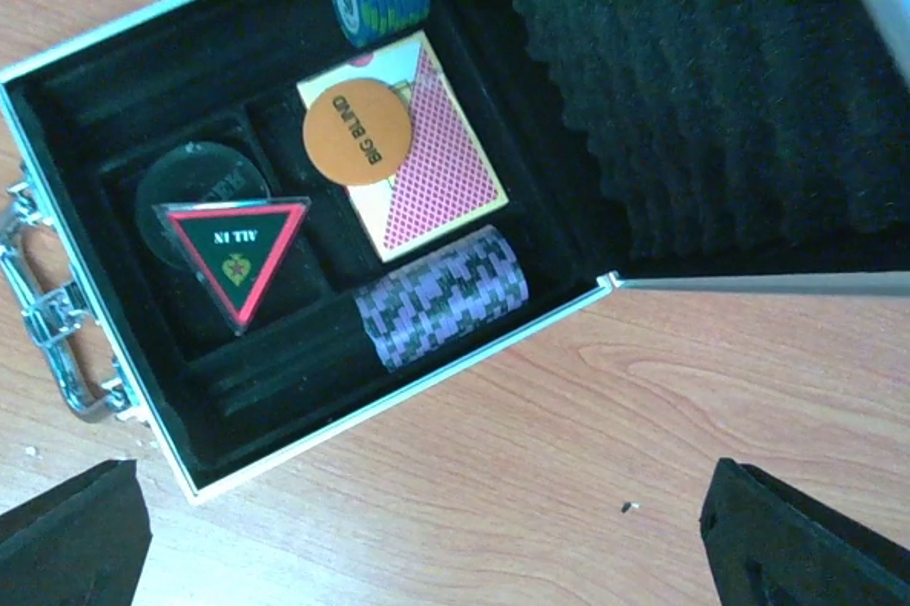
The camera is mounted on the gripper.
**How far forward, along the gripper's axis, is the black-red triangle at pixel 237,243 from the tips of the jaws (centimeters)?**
I'd say 18.0 cm.

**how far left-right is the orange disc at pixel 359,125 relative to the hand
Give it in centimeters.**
Around 3.2 cm left.

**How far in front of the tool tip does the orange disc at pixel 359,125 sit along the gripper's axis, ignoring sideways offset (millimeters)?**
Still 201 mm.

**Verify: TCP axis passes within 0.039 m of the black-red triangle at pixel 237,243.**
No.

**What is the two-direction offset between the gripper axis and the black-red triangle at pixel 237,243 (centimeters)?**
Shift 8.7 cm left and 3.1 cm down.

